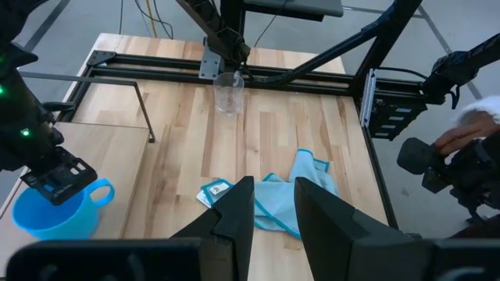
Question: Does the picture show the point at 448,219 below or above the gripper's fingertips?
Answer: In the picture, the point at 448,219 is below the gripper's fingertips.

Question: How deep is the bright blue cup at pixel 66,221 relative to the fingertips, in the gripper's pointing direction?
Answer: 19.4 centimeters from the fingertips.

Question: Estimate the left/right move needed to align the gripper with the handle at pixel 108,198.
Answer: Roughly 26.7 centimeters left for the handle at pixel 108,198.

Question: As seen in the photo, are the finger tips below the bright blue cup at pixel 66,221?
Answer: No.

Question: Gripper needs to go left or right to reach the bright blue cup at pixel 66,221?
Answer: The bright blue cup at pixel 66,221? left.

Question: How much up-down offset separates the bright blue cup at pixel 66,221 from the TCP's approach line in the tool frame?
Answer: I'd say 16.7 centimeters down.

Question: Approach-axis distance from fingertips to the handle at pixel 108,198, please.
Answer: Around 28.7 centimeters forward.

